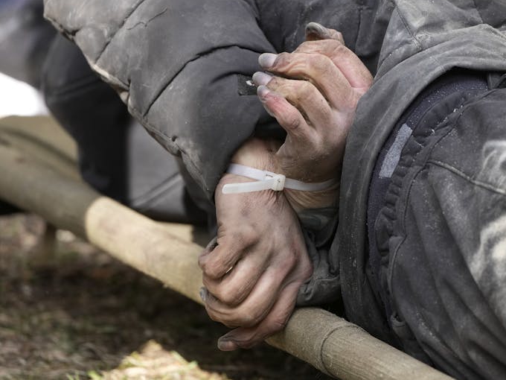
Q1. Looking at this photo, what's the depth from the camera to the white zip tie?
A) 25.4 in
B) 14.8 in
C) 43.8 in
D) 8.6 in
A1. C)

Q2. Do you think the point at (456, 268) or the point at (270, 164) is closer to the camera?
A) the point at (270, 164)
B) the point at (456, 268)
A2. B)

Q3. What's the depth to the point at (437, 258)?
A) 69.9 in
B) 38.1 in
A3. B)

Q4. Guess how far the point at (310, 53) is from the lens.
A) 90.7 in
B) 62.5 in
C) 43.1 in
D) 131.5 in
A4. C)

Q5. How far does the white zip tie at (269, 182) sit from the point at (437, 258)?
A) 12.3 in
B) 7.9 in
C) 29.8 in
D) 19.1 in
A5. B)

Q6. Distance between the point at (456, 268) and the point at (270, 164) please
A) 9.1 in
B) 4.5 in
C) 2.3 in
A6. A)

